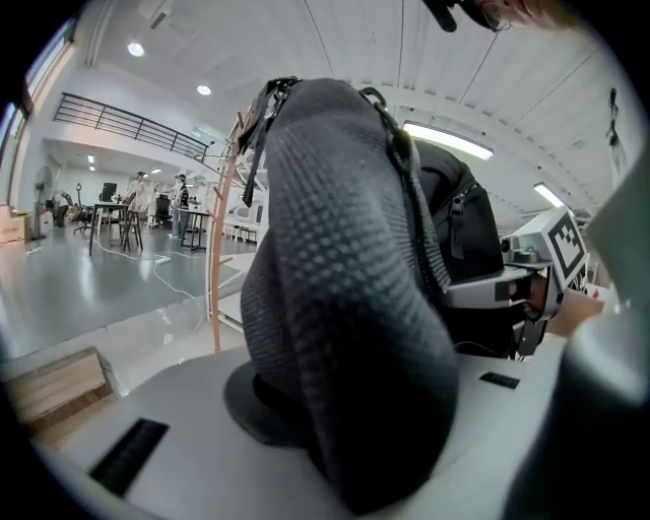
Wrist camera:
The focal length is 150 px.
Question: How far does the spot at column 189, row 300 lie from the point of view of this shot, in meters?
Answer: 1.063 m.

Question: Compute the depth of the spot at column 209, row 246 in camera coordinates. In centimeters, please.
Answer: 115.4 cm.

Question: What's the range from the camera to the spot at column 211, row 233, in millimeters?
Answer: 1143 mm.

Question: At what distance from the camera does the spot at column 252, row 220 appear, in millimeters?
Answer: 1120 mm.

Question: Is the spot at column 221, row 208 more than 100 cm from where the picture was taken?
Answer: No.

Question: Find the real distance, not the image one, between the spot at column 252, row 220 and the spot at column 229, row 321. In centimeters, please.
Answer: 94.2 cm.

